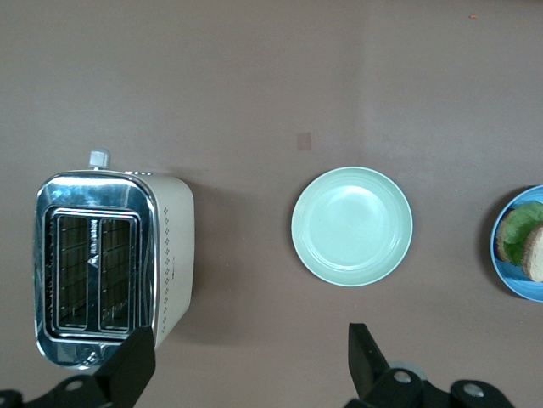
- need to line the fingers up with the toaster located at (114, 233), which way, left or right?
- Left.
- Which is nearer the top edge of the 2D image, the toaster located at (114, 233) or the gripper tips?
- The toaster located at (114, 233).
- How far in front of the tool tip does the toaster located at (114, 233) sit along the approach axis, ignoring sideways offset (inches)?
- 10.3 inches.
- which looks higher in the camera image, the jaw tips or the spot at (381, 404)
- The jaw tips.
